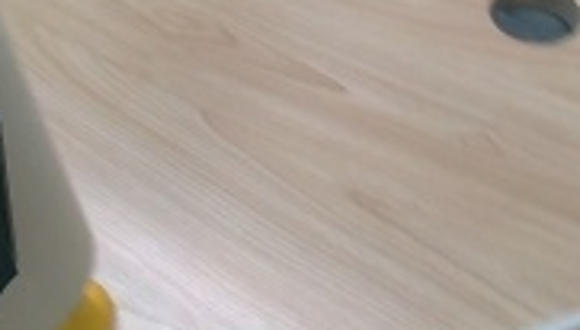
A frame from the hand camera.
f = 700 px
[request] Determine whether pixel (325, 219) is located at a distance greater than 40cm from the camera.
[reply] Nope.
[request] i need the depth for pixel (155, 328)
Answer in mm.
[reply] Approximately 300mm.
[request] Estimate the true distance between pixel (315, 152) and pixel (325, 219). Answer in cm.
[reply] It comes to 3.8cm.
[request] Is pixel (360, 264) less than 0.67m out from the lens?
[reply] Yep.
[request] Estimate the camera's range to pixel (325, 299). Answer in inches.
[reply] 11.9in.
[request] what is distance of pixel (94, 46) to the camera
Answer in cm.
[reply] About 40.0cm from the camera.
